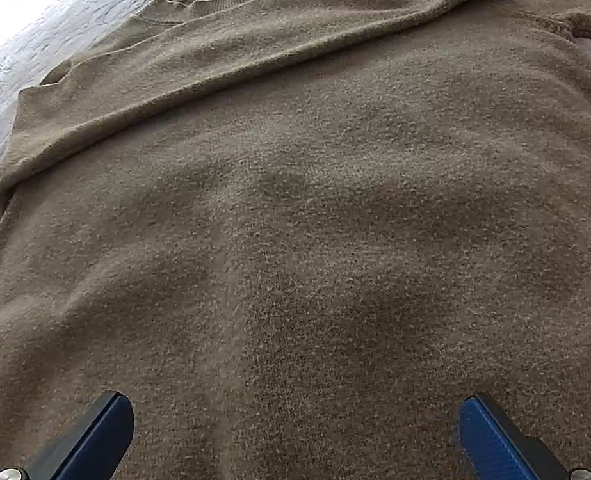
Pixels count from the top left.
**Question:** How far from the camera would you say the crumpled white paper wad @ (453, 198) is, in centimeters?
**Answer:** The camera can't see the crumpled white paper wad from here.

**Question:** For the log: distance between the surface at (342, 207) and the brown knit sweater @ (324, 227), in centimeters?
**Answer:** That's roughly 1.1 cm.

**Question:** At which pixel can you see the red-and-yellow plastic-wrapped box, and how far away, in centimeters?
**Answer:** I can't spot any red-and-yellow plastic-wrapped box.

